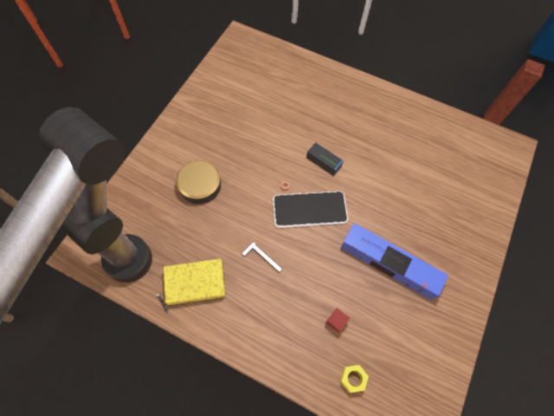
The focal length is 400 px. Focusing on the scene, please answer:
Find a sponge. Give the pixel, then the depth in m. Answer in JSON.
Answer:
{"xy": [194, 282], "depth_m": 0.711}

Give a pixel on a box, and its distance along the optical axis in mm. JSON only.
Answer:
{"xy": [325, 159], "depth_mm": 819}

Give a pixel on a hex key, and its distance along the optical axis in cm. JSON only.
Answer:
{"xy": [261, 255], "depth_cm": 75.3}

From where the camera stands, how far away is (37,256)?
43.6cm

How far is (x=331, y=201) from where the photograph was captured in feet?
2.628

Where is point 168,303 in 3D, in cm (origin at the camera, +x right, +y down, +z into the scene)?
(-18.9, 16.6, 70.0)

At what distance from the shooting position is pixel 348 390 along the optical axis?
66.0cm

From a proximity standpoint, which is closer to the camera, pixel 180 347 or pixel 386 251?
pixel 386 251

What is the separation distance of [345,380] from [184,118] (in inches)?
24.24

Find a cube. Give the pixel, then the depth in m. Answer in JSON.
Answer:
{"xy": [338, 320], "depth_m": 0.688}

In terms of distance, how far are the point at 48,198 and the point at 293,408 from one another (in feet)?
4.341

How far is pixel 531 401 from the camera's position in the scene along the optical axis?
59.45 inches

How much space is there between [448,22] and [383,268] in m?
2.119

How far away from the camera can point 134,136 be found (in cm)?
194.8

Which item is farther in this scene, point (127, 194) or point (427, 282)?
point (127, 194)

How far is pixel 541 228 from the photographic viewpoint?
1.799m

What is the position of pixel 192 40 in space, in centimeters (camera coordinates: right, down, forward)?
(-46.3, -91.8, 221.1)

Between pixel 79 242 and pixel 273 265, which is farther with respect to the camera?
pixel 273 265

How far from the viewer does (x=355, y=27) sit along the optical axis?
227.8cm

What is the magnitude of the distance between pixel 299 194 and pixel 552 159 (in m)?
1.733

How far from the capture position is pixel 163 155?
2.772 ft
